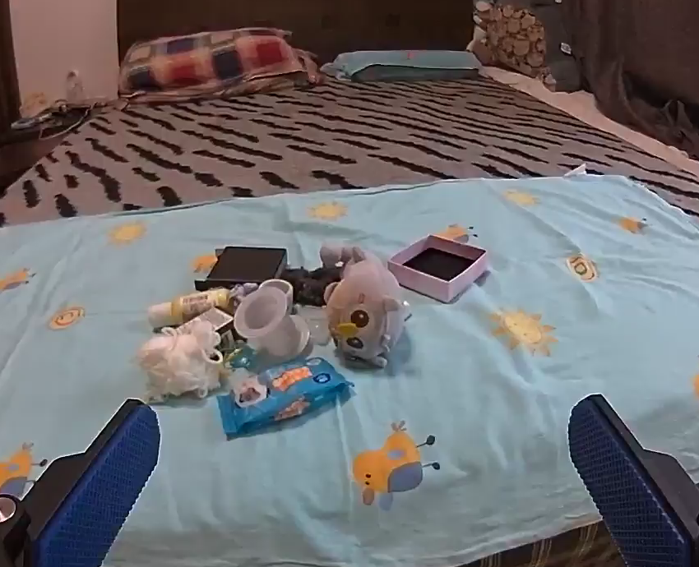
the point at (x=391, y=460) distance from viewpoint (metres) ... 0.3
camera depth of the point at (x=14, y=30) (metres) ... 1.7
the point at (x=128, y=75) range from camera (metres) ... 1.5
the point at (x=528, y=137) observed depth (metres) ... 1.1
the point at (x=422, y=92) camera depth (metres) ... 1.5
estimated depth of the point at (x=262, y=57) (metres) ... 1.5
direct distance the point at (x=422, y=92)–the point at (x=528, y=137) (metres) ... 0.6
